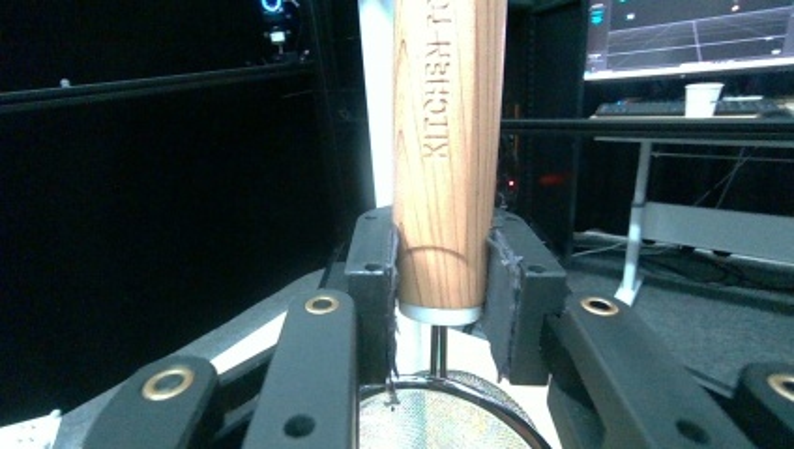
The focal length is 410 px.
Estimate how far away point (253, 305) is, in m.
1.59
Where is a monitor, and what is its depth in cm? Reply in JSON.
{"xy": [654, 38], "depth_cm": 144.7}
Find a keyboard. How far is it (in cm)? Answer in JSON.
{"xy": [731, 107], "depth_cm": 111.0}
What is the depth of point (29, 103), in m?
0.88
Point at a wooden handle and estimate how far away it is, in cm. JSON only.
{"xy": [448, 30], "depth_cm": 8.2}
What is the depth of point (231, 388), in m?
0.06
